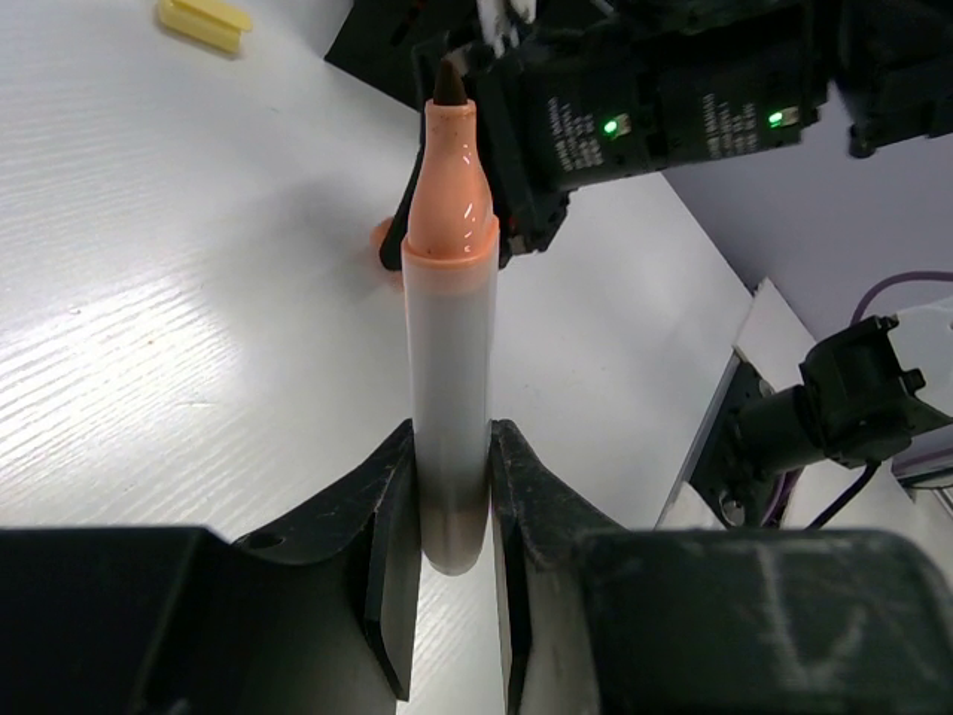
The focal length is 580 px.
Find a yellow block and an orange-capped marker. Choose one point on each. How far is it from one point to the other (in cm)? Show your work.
Yellow block: pixel (216, 23), depth ≈ 31.2 cm
Orange-capped marker: pixel (451, 245), depth ≈ 8.8 cm
Gap in the image plane ≈ 21.7 cm
Depth gap = 31.2 − 8.8 = 22.4 cm
Straight-line distance = √(gap in the image plane² + depth gap²) = √(21.7² + 22.4²) = 31.2 cm
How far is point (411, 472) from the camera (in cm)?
10.3
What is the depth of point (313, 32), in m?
0.382
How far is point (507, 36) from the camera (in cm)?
23.6
